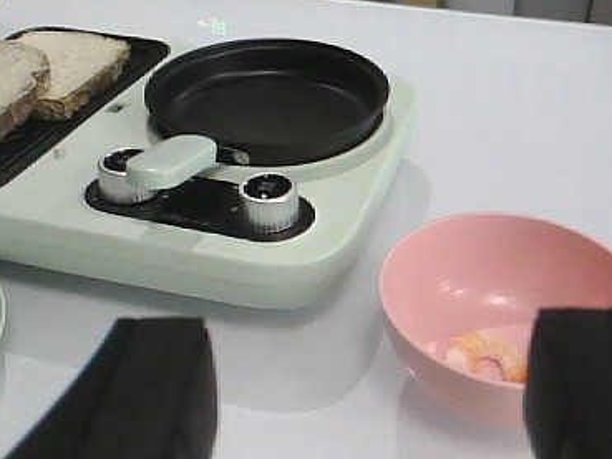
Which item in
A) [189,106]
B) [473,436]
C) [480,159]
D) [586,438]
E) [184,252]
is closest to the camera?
[586,438]

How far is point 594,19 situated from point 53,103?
0.985 meters

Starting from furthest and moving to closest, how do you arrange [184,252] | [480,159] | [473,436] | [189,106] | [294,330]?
[480,159] > [189,106] > [294,330] > [184,252] > [473,436]

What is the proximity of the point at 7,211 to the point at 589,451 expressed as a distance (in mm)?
421

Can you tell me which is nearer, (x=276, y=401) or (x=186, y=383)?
(x=186, y=383)

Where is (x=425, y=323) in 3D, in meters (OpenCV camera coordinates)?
(0.063, 0.049, 0.434)

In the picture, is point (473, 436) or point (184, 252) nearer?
point (473, 436)

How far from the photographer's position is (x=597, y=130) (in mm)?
657

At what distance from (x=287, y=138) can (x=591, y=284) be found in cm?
20.8

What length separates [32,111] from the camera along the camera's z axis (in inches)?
21.10

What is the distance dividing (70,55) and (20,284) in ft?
0.655

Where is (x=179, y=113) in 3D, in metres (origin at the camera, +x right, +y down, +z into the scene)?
(-0.086, -0.079, 0.556)

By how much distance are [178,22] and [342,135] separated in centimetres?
42.7

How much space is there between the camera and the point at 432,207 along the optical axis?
1.848 ft

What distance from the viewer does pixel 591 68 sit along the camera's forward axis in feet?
2.479

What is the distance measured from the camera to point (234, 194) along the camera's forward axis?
0.467 meters

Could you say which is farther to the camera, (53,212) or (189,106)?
(189,106)

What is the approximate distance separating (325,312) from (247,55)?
22.5cm

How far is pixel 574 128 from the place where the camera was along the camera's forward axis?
0.660 m

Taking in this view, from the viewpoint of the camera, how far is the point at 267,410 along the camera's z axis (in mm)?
420

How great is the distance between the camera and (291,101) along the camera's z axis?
1.881ft

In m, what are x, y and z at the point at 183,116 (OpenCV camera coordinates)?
(-0.083, -0.076, 0.552)

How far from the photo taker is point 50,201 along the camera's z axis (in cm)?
46.7
